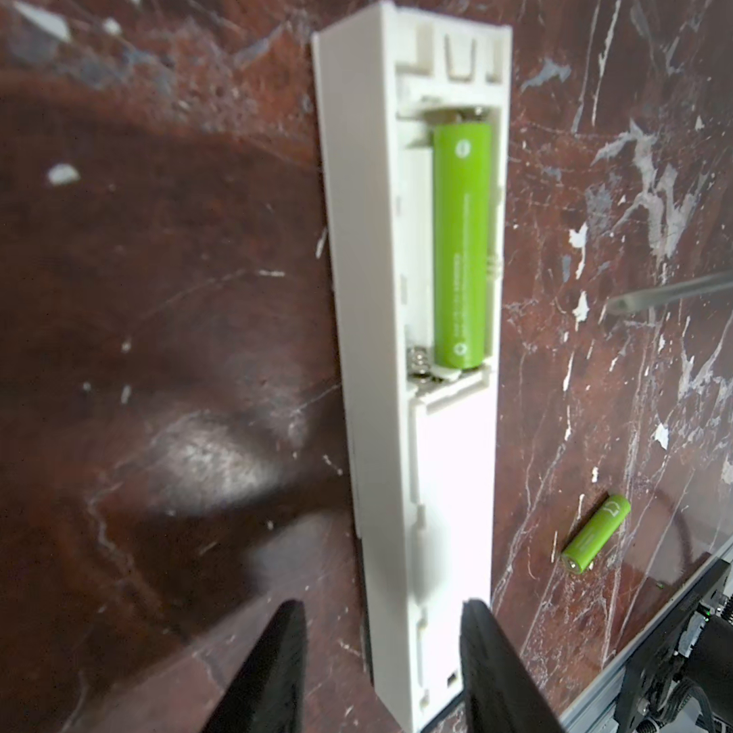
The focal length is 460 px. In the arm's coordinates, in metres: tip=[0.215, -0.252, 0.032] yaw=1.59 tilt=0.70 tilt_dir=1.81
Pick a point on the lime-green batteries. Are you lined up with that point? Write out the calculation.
Lime-green batteries: pixel (463, 244)
Spot straight below the gripper: (316, 563)
Gap right in the image ~ 0.024 m
Gap up in the image ~ 0.071 m
Image right, in the arm's axes = (cos(yaw), sin(yaw)) = (cos(1.59), sin(1.59)) = (-0.019, 1.000)
Image up, in the arm's axes = (-sin(yaw), cos(yaw)) = (-1.000, -0.019)
Move = gap right * image right + gap up * image up = 0.024 * (-0.019, 1.000) + 0.071 * (-1.000, -0.019) = (-0.071, 0.023) m
Target = tip + move = (0.215, -0.252) + (-0.071, 0.023) = (0.144, -0.229) m
Distance to move = sqrt((-0.071)**2 + 0.023**2) = 0.075 m
Lined up (within 0.02 m)? 0.075 >= 0.02, so no
